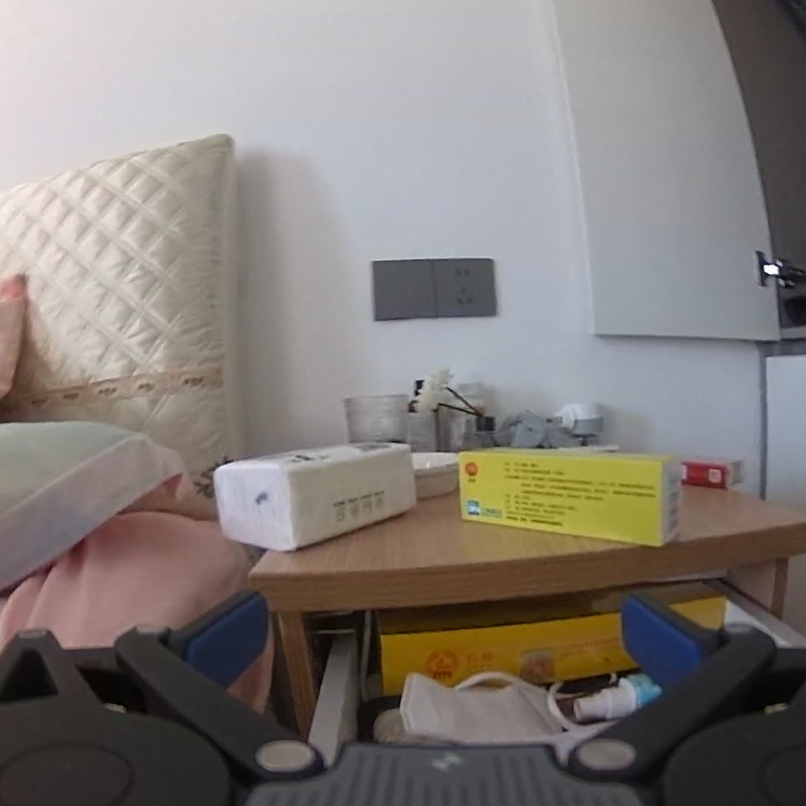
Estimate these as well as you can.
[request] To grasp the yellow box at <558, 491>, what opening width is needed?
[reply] about 5.4cm
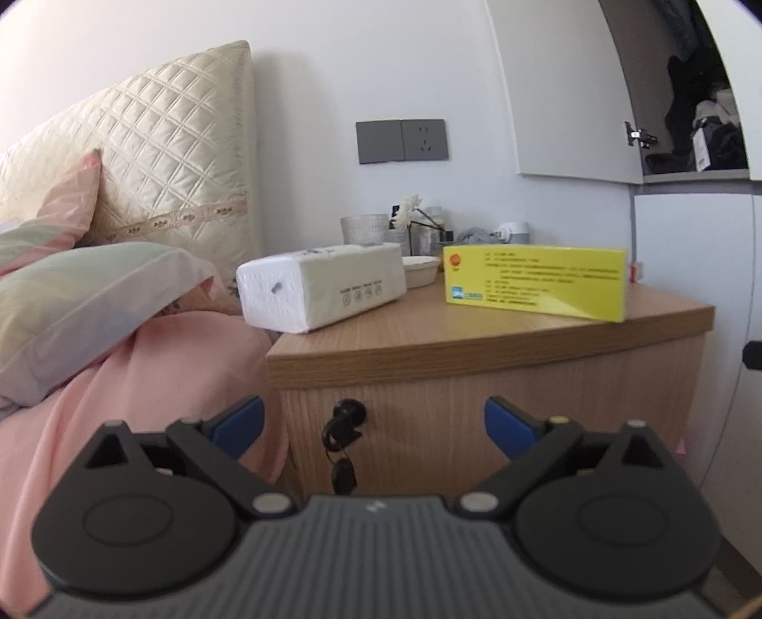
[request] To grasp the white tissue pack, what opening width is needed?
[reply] about 5.6cm
